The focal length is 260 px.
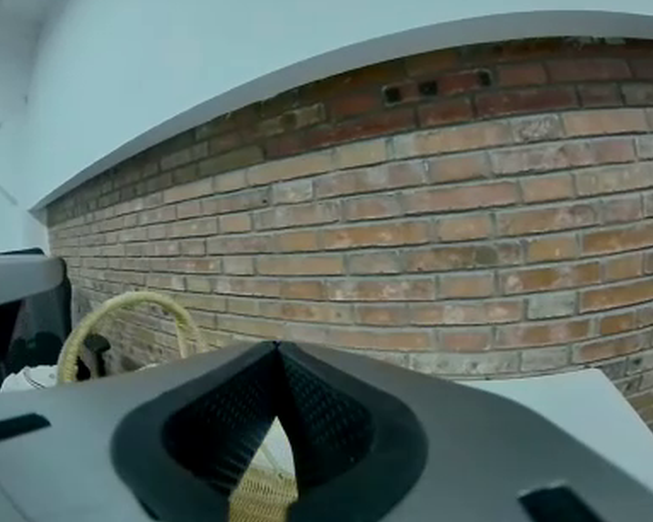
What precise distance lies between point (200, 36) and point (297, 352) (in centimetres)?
71.6

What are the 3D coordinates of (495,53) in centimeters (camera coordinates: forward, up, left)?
(39.7, 40.2, -37.1)

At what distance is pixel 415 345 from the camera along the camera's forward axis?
572 mm

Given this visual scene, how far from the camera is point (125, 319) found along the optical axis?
0.945 meters

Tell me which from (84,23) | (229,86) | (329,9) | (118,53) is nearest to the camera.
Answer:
(329,9)

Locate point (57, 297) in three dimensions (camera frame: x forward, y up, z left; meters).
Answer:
(0.864, -0.241, 1.291)

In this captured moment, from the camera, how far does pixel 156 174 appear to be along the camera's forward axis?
732 mm

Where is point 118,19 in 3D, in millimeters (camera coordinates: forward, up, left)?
(501, 880, 742)

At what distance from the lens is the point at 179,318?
8.99 inches

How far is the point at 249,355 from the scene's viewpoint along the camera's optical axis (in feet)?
0.325

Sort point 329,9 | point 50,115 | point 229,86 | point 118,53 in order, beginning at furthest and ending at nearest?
1. point 50,115
2. point 118,53
3. point 229,86
4. point 329,9

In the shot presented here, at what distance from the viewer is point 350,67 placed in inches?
17.28

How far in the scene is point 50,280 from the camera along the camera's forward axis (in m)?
0.117

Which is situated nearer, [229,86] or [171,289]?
[229,86]

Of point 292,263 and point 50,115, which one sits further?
point 50,115

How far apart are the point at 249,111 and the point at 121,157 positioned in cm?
53.3

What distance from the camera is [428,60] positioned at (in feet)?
1.443

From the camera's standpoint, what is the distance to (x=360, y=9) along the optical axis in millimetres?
333

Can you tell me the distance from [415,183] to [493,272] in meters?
0.238

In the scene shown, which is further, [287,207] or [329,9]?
[287,207]

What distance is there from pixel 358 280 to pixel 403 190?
0.710ft

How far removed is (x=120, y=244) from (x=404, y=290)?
1.072 metres

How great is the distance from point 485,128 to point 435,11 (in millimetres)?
240
